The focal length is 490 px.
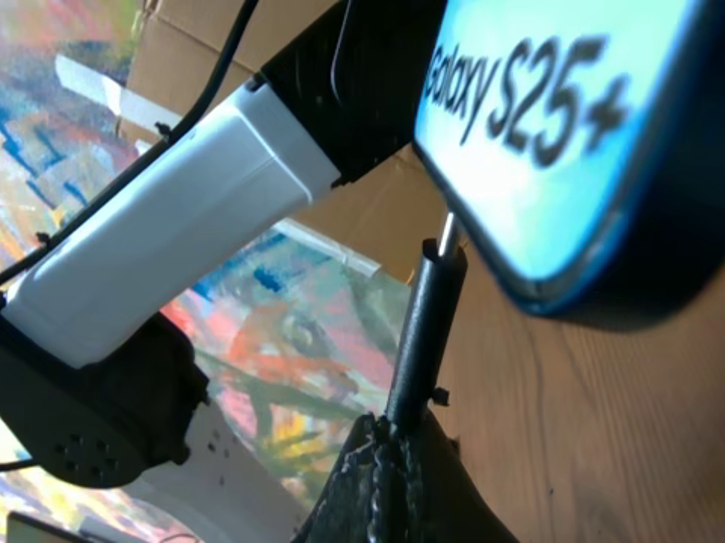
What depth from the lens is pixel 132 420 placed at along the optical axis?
11.22 inches

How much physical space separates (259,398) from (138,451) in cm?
95.7

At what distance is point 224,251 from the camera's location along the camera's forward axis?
9.15 inches

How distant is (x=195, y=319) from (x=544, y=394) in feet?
2.54

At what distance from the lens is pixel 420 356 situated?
8.4 centimetres

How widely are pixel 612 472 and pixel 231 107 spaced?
0.39 m

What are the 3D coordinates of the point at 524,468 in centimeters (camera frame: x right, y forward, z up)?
(16.0, 47.6, -19.4)

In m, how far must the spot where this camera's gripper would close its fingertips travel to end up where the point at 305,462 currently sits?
1.36

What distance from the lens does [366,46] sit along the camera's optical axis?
17.3 centimetres

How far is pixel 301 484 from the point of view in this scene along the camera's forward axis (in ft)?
4.69

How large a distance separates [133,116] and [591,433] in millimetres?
761

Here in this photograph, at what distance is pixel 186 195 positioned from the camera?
21.4cm

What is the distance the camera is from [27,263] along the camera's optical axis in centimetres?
24.9

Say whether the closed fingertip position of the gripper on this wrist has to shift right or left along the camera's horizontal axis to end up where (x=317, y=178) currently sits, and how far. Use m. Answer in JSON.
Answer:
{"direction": "left", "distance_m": 0.021}

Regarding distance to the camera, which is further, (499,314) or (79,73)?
(79,73)

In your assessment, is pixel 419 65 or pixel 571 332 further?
pixel 571 332

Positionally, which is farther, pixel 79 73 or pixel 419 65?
pixel 79 73

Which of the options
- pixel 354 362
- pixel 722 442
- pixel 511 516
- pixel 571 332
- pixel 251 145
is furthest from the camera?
pixel 354 362

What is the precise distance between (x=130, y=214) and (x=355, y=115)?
0.11 metres

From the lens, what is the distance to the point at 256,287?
3.230 feet

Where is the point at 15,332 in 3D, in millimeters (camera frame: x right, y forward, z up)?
(-170, 246, -30)

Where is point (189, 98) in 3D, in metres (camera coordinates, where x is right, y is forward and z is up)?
(-0.259, 0.741, 0.260)

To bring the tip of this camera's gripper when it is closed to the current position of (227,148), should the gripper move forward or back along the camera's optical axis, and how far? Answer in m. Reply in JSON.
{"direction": "forward", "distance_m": 0.107}

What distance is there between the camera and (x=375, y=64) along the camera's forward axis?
0.17m

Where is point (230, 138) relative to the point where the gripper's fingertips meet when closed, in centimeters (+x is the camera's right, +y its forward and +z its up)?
(-5.7, 10.4, 8.8)

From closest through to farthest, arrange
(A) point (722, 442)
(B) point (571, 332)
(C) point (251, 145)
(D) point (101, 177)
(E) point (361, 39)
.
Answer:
(E) point (361, 39) → (C) point (251, 145) → (A) point (722, 442) → (B) point (571, 332) → (D) point (101, 177)

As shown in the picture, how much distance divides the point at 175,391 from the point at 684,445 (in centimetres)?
35.6
